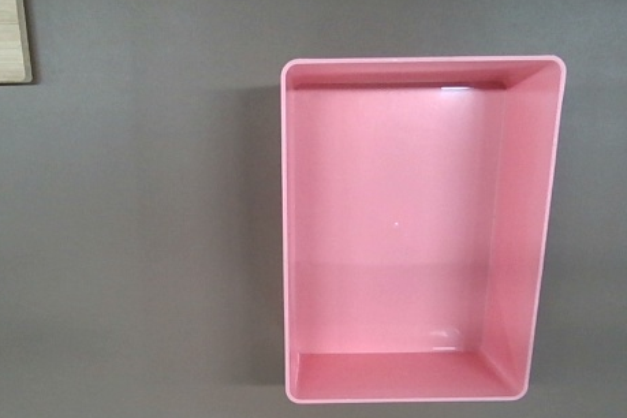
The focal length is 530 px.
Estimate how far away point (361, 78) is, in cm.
50.6
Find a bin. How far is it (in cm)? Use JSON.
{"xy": [422, 227], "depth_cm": 57.5}
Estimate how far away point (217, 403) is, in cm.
63.9
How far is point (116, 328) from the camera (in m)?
0.61
